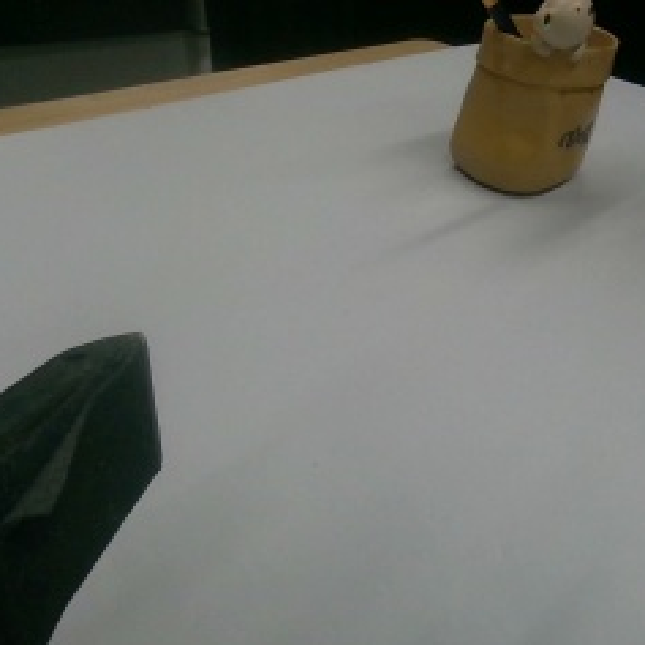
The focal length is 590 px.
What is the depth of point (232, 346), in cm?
21.6
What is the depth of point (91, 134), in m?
0.343
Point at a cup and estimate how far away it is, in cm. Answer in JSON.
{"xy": [523, 126], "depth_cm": 30.8}
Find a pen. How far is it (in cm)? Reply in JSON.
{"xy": [504, 25], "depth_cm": 29.8}
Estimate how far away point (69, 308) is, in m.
0.224
